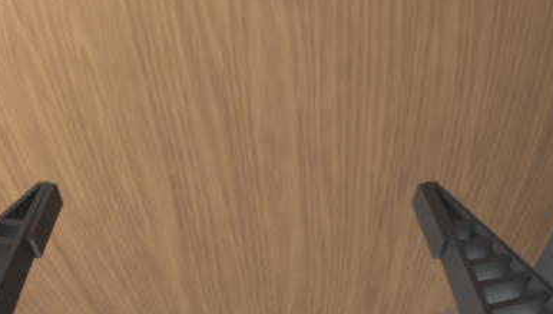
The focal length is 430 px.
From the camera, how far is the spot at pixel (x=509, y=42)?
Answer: ~43.9 centimeters
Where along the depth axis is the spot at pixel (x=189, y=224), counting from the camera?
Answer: ~59.0 centimeters
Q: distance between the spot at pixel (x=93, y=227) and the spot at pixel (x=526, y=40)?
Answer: ~62.4 centimeters
